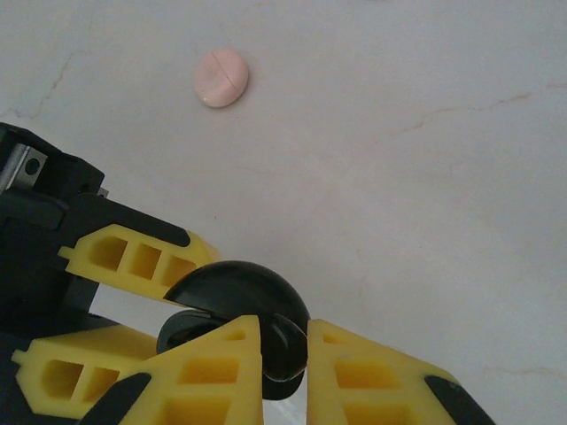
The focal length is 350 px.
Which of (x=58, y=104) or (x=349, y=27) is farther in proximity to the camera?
(x=58, y=104)

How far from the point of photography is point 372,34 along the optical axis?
26.7cm

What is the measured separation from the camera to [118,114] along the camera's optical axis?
33.9cm

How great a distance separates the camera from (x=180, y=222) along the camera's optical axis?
0.29 m

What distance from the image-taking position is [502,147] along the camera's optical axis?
221mm

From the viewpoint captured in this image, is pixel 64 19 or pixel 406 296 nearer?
pixel 406 296

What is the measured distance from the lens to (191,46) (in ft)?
1.07

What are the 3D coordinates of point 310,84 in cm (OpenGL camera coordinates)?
(2.4, 10.1, -27.6)

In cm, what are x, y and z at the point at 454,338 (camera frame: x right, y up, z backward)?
(10.5, -7.7, -20.8)

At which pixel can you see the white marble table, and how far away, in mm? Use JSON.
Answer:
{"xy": [425, 177], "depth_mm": 233}

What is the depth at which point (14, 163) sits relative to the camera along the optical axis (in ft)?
0.38

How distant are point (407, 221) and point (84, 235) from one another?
190 mm

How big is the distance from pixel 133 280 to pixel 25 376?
0.04 metres

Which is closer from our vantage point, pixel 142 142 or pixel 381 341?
pixel 381 341

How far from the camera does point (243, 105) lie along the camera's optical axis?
292mm

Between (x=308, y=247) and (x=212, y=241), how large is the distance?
0.260 feet

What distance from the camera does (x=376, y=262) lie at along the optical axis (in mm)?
232

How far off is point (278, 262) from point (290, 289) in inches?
6.01
